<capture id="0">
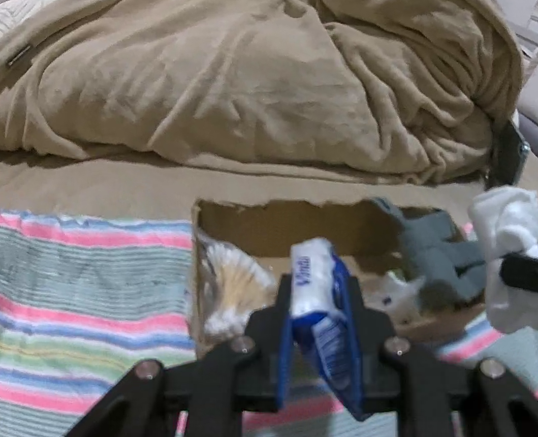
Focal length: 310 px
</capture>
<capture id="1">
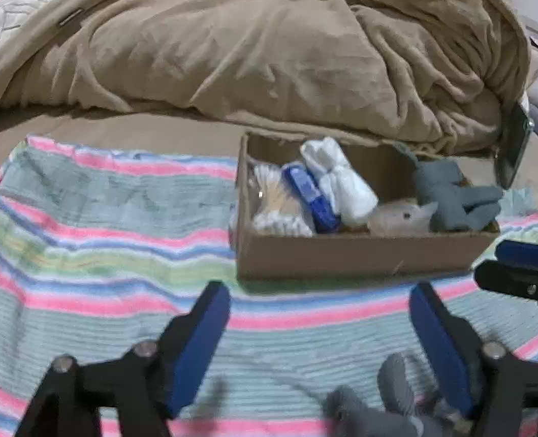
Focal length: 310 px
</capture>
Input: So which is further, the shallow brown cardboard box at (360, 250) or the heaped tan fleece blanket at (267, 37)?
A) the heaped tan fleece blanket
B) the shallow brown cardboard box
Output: A) the heaped tan fleece blanket
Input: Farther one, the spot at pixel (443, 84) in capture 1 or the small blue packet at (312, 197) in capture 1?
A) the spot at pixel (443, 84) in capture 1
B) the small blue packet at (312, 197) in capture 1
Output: A) the spot at pixel (443, 84) in capture 1
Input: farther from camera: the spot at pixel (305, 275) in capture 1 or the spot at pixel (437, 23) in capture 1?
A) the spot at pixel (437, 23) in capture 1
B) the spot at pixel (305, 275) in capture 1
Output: A) the spot at pixel (437, 23) in capture 1
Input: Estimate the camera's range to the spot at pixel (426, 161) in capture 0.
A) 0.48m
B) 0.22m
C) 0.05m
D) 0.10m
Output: A) 0.48m
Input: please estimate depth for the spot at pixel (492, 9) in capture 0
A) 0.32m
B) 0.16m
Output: A) 0.32m
